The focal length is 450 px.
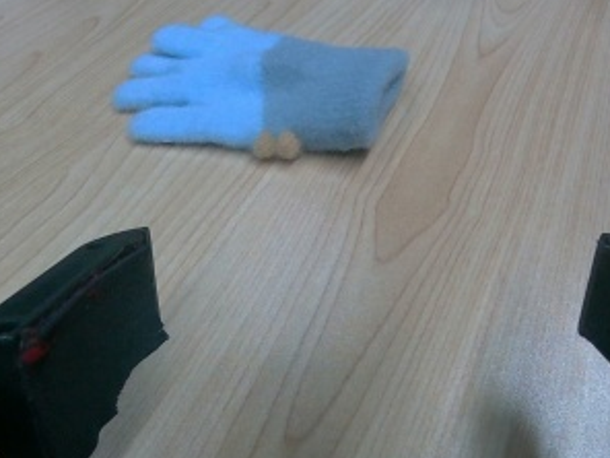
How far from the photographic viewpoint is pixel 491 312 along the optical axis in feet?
0.40

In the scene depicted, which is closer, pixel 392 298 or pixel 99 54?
pixel 392 298

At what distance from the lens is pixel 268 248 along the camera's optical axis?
0.14 meters

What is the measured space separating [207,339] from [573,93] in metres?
0.17

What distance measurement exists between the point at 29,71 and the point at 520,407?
0.27m

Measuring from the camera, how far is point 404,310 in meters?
0.13

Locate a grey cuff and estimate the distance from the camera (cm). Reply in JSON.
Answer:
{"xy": [268, 83], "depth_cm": 18.3}

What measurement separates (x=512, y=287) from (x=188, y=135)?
0.13 metres

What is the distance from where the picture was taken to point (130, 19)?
26.6 cm

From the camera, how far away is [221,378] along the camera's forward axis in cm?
11.9

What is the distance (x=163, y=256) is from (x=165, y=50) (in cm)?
11.7

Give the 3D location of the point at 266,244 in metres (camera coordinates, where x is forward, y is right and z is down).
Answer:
(0.147, -0.012, 0.005)

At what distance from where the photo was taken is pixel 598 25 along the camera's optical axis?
0.705 ft

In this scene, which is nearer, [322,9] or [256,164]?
[256,164]

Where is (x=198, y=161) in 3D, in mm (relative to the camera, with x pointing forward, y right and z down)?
(177, -41, -26)

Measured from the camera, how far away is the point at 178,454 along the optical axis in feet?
0.35

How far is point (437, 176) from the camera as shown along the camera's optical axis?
0.16 meters

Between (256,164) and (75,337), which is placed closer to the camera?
(75,337)
